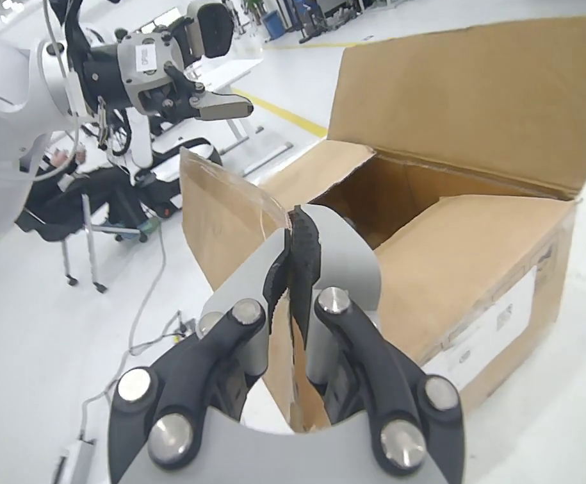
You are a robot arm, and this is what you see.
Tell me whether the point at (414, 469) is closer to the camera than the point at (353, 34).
Yes.
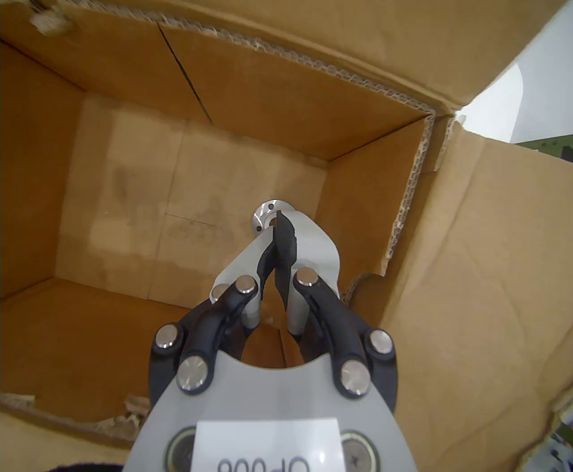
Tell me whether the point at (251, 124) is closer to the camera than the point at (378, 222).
No.
